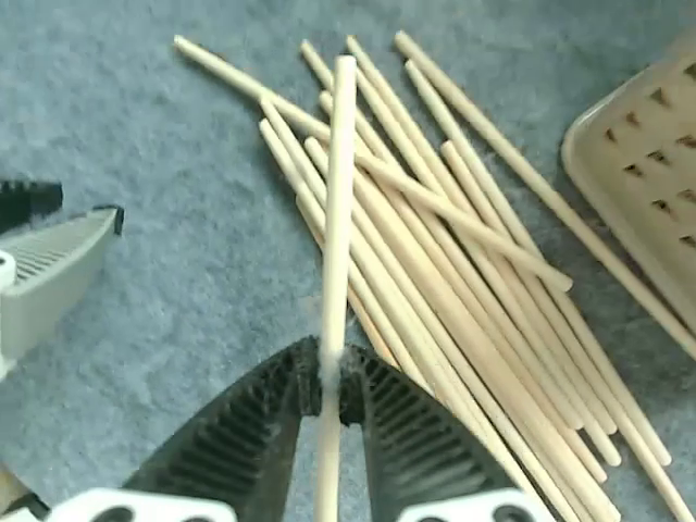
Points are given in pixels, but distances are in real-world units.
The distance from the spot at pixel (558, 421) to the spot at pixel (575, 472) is 2.0 centimetres.
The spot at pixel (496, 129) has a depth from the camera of 20.7 centimetres.
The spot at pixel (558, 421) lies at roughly 19.5 centimetres from the camera.
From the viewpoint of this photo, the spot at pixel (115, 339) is 20.7 centimetres away.
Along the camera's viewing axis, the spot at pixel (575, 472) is 19.1 centimetres out.
